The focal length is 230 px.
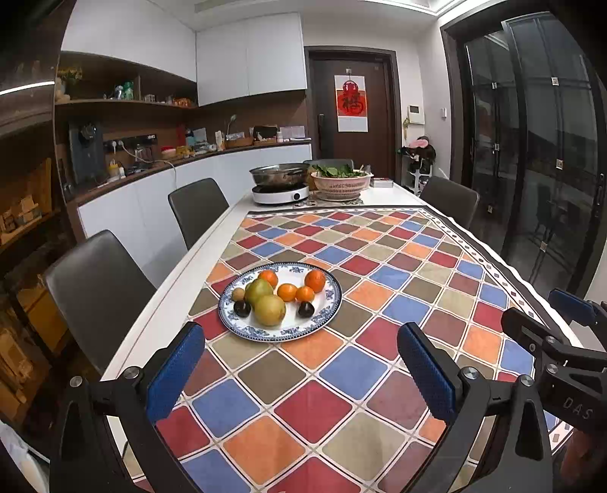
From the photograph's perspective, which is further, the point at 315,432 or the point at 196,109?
the point at 196,109

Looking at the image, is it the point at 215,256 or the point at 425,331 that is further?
the point at 215,256

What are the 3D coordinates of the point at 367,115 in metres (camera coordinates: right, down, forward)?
(0.716, -1.551, 2.114)

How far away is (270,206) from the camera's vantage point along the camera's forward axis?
0.943 metres

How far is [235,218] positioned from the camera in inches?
33.26

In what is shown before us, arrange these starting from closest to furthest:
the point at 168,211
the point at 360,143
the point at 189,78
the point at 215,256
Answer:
the point at 215,256 < the point at 168,211 < the point at 189,78 < the point at 360,143

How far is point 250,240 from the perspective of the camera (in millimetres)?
658

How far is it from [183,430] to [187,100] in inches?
94.73

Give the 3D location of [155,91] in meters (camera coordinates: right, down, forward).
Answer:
(-1.218, -1.395, 1.287)

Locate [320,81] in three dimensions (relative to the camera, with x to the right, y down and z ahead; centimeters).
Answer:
(20.2, -187.7, 195.1)

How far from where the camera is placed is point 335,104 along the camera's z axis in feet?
6.805

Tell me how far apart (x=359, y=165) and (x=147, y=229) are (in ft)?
7.172

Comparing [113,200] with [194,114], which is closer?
[113,200]

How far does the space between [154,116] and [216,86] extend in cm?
61.0

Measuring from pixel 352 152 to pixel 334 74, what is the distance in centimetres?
93.4

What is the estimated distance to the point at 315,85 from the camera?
77.75 inches

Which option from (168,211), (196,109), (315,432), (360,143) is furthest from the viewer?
(360,143)

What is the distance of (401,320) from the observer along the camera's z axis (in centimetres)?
34.2

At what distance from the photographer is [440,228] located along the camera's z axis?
65.3 centimetres

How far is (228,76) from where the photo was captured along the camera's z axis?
1539 mm

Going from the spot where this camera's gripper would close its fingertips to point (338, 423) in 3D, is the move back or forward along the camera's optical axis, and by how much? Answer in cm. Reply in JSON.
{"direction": "forward", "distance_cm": 8.0}

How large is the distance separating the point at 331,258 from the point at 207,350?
0.334 m

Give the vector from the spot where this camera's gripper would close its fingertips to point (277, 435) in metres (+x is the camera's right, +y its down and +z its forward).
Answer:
(-0.025, 0.159, 0.071)

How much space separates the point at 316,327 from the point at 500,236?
176.5 cm

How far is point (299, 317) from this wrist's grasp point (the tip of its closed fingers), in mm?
247

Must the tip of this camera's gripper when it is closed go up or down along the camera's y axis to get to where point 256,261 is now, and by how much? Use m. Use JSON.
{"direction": "up", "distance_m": 0.028}

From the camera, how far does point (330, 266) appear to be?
1.649 ft
